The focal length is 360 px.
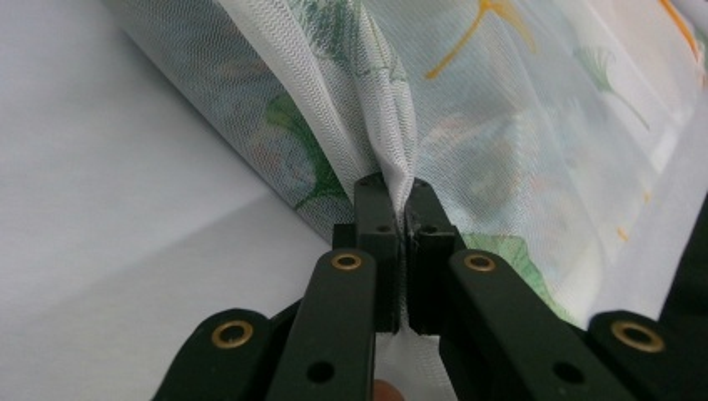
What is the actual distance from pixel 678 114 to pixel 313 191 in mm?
302

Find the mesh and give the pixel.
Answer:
(393,126)

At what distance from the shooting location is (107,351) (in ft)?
0.32

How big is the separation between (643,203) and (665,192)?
25 mm

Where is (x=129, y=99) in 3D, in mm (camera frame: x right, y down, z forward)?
(-78, -35, 126)

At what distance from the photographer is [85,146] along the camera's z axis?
4.52 inches

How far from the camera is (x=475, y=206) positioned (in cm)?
15.3

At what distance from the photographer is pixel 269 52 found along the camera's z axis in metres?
0.09

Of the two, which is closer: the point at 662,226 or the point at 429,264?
the point at 429,264

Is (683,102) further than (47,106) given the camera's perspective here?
Yes

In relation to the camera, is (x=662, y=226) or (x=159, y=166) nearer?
(x=159, y=166)

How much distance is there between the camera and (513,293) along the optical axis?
0.06 m

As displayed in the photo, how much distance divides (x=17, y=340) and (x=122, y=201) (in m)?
0.04

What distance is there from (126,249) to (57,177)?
1.18 inches

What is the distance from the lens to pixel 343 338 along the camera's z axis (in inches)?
2.06

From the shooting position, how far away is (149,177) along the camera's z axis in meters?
0.12

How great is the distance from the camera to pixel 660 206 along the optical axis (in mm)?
213

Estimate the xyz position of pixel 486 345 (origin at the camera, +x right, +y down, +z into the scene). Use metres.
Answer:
(0.020, 0.022, 0.054)
